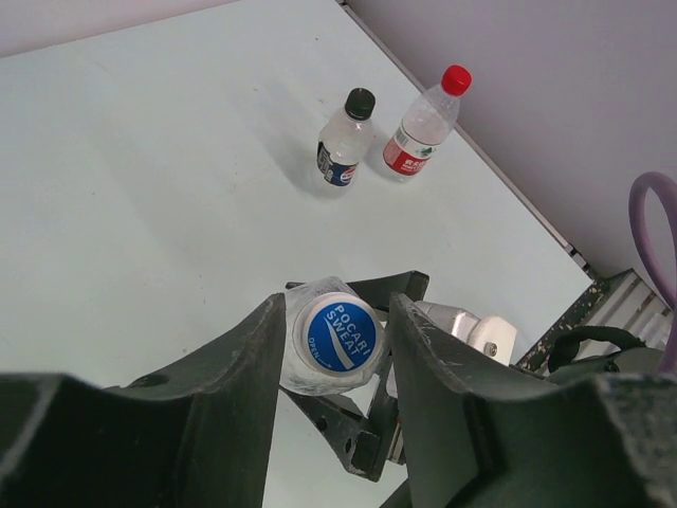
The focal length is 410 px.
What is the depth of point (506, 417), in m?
0.045
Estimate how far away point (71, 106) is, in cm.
52.0
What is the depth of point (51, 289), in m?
0.426
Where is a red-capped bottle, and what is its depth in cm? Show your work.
Location: (428, 121)
Edges: (391, 168), (468, 72)
Span in pixels = √((468 − 391)² + (168 − 72)²) = 123 px
Actual span ≈ 15.6 cm
Distance from the camera = focal length × actual span ÷ span in pixels = 410 × 15.6 ÷ 123 = 52.0 cm
